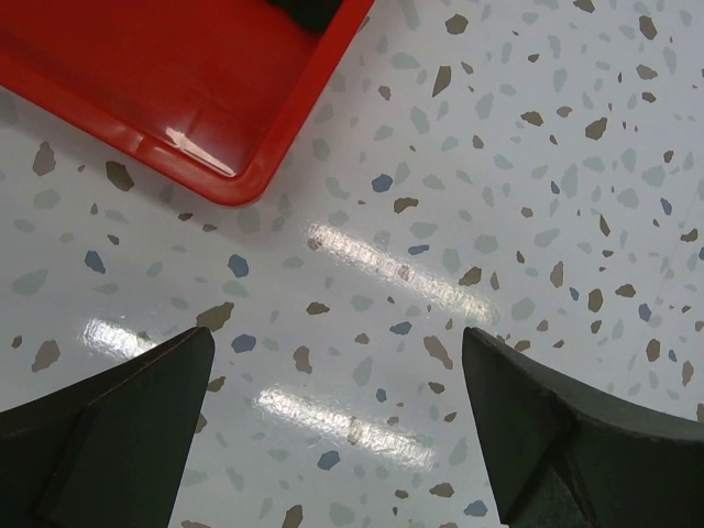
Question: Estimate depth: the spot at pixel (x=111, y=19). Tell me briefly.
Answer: Depth: 26.4 centimetres.

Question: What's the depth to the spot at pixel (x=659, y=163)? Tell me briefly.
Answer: It's roughly 35.6 centimetres from the lens.

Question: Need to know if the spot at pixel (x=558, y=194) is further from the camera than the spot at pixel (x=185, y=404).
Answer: yep

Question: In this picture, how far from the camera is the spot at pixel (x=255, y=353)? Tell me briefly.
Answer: It's 28.4 centimetres away.

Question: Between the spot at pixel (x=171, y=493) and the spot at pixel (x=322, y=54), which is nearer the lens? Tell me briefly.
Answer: The spot at pixel (x=171, y=493) is nearer.

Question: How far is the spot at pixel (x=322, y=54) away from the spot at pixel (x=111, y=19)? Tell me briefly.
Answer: Just about 15.1 centimetres.

